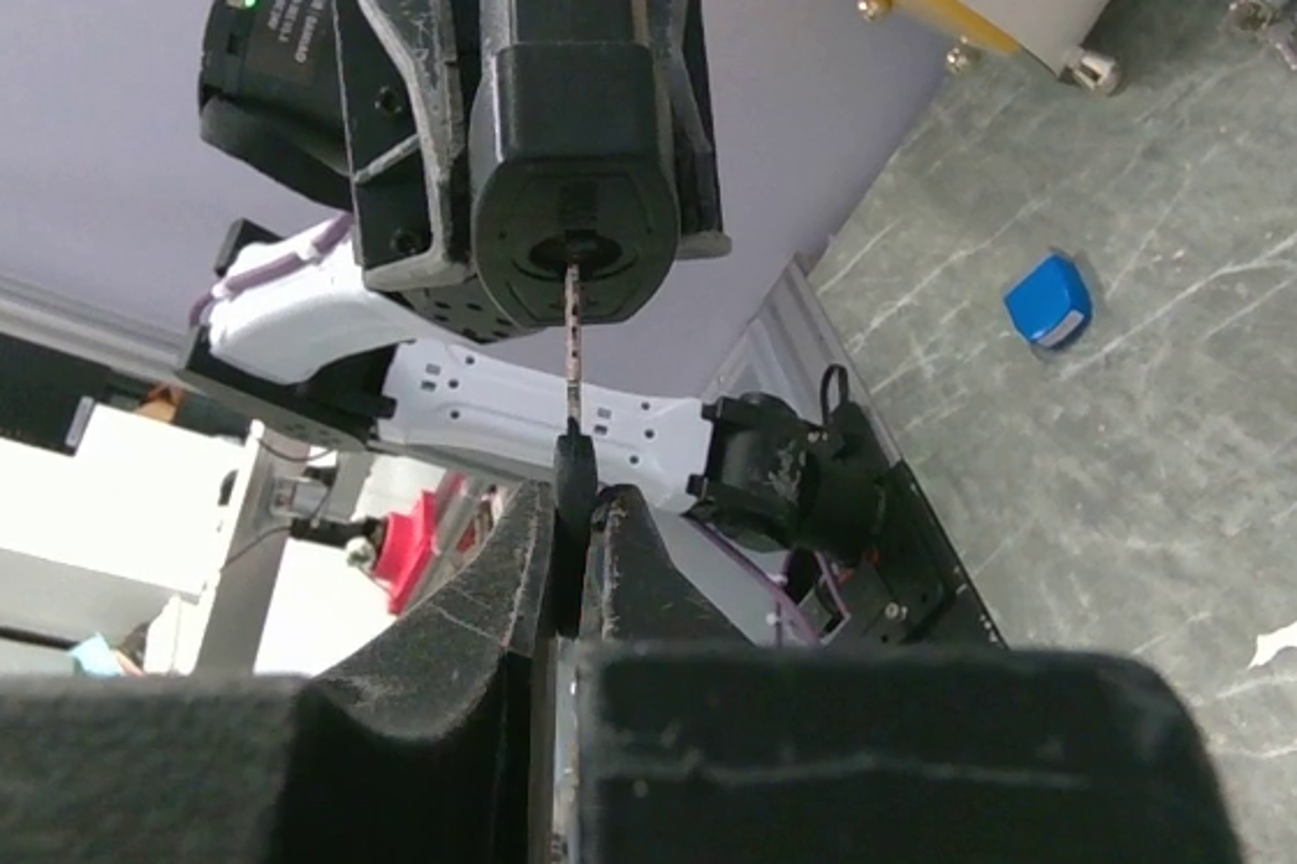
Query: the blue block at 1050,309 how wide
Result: 4.7 centimetres
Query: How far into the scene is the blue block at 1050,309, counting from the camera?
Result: 58.3 centimetres
